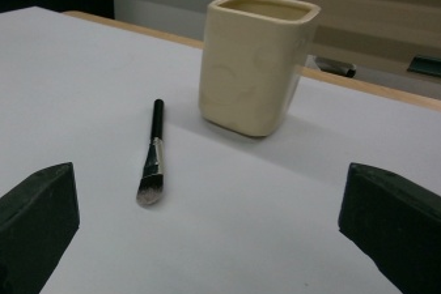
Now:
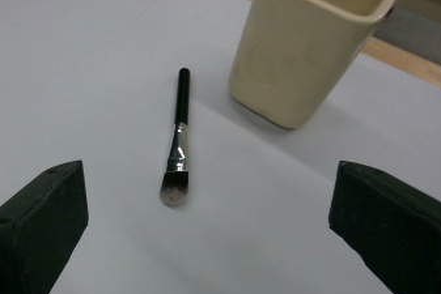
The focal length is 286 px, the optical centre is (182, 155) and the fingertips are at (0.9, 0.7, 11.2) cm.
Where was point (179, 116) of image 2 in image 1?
[154, 133]
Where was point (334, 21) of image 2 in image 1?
[269, 26]
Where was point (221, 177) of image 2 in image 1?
[197, 180]
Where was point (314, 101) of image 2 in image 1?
[273, 103]
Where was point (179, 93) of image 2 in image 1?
[154, 117]
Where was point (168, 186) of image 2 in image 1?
[143, 188]
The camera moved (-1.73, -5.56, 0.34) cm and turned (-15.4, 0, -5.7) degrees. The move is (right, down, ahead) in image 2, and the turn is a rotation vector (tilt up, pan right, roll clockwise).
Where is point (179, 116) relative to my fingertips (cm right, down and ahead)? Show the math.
In image 1: (154, 133)
Lens distortion: small
Without the rotation = (154, 133) rotated by (15.4, 0, 5.7) degrees = (159, 49)
Parallax in y = 49 - 116 = -67 px
Pixels from centre = 49 - 155 = -106 px
Depth = (focal length · move down - pixels from centre · move ahead) / parallax = (286 · (-5.56) - (-106) · 0.34) / (-67) = (-1590.16 - (-36.04)) / (-67) = -1554.12 / (-67) = 23.2 cm
Right of the camera = (x - centre x) · depth / focal length = (179 - 182) · 23.2 / 286 = -0.2 cm
Down from the camera = (y - centre y) · depth / focal length = (116 - 155) · 23.2 / 286 = -3.2 cm
From the fingertips = (right, down, depth) - fingertips = (-0.2, -3.2, 23.2) - (0.9, 0.7, 11.2) = (-1.1, -3.9, 12.0) cm
Between the fingers? no
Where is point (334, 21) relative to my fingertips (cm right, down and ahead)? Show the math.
In image 1: (269, 26)
Lens distortion: small
Without the rotation = (269, 26) rotated by (15.4, 0, 5.7) degrees = (303, -70)
Parallax in y = -70 - 21 = -91 px
Pixels from centre = -70 - 155 = -225 px
Depth = (focal length · move down - pixels from centre · move ahead) / parallax = (286 · (-5.56) - (-225) · 0.34) / (-91) = (-1590.16 - (-76.5)) / (-91) = -1513.66 / (-91) = 16.6 cm
Right of the camera = (x - centre x) · depth / focal length = (334 - 182) · 16.6 / 286 = 8.8 cm
Down from the camera = (y - centre y) · depth / focal length = (21 - 155) · 16.6 / 286 = -7.8 cm
From the fingertips = (right, down, depth) - fingertips = (8.8, -7.8, 16.6) - (0.9, 0.7, 11.2) = (7.9, -8.5, 5.4) cm
Between the fingers? no
